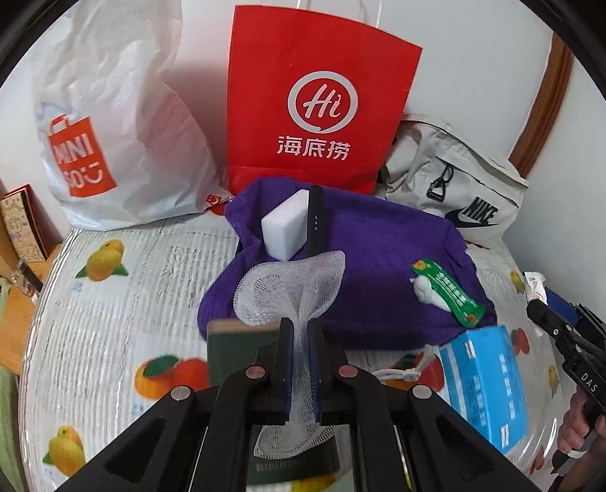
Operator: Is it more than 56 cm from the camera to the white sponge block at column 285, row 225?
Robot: No.
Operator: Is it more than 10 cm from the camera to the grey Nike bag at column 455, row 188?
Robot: Yes.
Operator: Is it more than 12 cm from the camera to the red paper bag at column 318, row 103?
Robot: Yes.
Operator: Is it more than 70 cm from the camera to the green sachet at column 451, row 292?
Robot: No.
